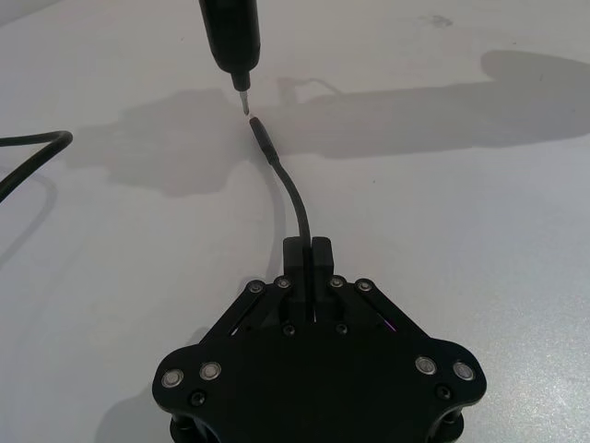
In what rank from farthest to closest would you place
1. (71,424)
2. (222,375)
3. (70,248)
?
(70,248) → (71,424) → (222,375)

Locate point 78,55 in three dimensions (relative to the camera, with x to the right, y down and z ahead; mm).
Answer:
(-204, -159, 341)

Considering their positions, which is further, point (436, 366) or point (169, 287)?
point (169, 287)

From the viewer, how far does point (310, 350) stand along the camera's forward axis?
10.9 cm

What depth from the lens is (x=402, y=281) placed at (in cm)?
19.5

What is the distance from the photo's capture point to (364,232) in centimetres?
21.4

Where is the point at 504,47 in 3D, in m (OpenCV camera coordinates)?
(0.181, -0.151, 0.309)

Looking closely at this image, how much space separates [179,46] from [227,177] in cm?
17.3

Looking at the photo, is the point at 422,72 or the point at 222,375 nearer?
the point at 222,375

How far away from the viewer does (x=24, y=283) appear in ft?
0.707

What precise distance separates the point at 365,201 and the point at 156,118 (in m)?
0.177

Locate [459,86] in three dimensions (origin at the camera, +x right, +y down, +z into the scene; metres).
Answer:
(0.131, -0.108, 0.284)

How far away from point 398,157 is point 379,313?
0.138 metres

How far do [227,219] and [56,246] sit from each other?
112mm

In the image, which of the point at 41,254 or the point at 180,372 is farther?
the point at 41,254

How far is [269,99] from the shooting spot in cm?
28.5

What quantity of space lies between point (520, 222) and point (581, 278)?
0.041 m

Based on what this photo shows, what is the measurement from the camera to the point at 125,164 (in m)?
0.262

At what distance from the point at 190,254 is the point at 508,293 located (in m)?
0.179

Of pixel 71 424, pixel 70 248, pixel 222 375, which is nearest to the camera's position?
pixel 222 375

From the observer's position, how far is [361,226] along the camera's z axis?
0.710ft

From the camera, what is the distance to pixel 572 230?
0.207 meters

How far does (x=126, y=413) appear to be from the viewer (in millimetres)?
170
